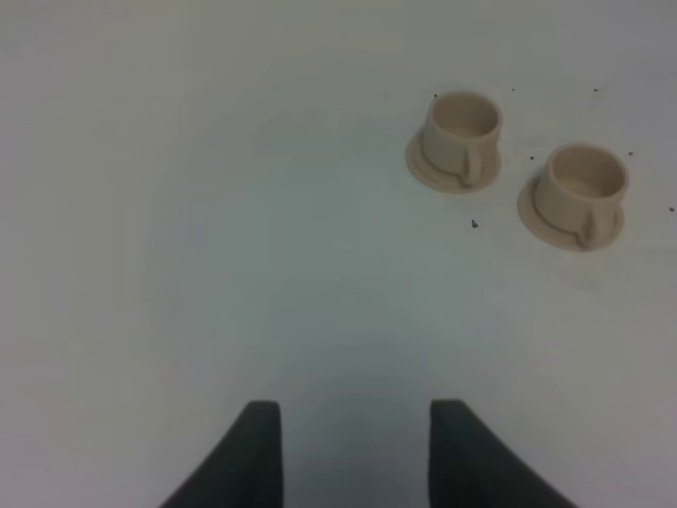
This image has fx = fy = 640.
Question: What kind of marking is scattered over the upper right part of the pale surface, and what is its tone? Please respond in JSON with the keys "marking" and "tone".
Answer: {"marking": "small specks", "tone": "dark"}

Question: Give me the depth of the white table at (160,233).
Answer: 453 mm or so.

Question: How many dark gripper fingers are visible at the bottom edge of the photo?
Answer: There are two dark gripper fingers visible at the bottom edge.

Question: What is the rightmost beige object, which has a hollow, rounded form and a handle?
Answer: It is a cup resting on a saucer.

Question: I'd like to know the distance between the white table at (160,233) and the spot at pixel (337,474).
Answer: Estimated: 210 mm.

